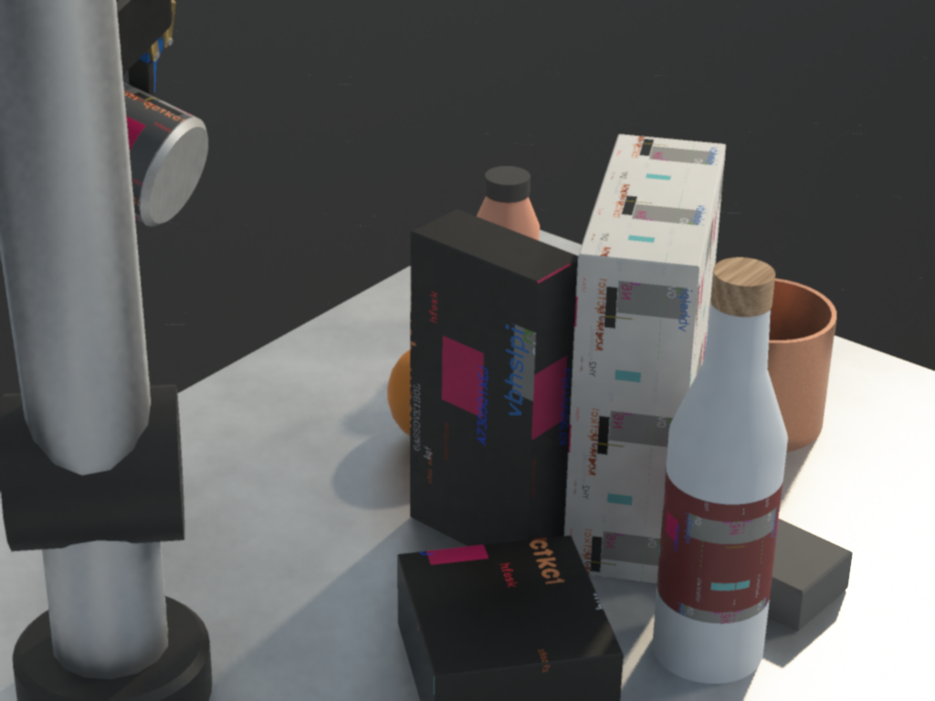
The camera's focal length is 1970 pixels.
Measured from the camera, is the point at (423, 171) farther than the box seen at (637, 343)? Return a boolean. true
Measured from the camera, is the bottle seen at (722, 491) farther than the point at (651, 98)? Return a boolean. false
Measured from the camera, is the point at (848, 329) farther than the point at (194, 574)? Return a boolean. true
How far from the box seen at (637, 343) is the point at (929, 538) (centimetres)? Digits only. 24.6
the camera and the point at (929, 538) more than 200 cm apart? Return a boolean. false
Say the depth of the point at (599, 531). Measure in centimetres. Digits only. 111.1
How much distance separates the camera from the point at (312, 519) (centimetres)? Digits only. 117.1
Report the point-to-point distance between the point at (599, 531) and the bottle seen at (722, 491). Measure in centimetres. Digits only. 14.0
